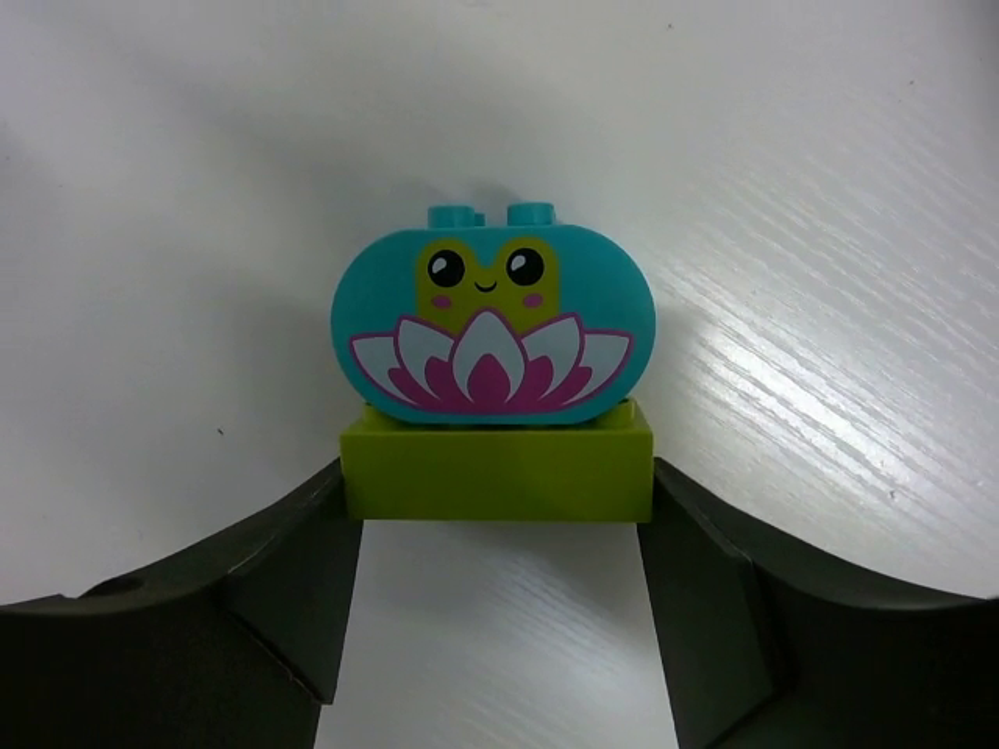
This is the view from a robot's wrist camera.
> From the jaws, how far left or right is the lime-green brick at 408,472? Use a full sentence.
The TCP must translate sideways to align with the lime-green brick at 408,472, by 0.7 in left.
